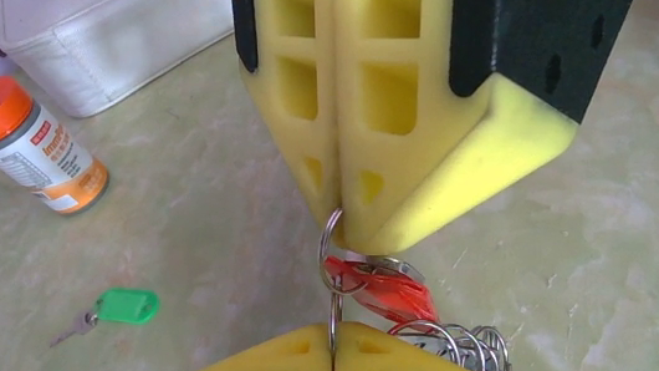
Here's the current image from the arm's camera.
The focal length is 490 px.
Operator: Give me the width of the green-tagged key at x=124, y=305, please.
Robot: approx. 2.3 cm
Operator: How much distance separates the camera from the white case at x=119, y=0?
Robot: approx. 43.1 cm
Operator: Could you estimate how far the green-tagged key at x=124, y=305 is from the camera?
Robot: approx. 31.8 cm
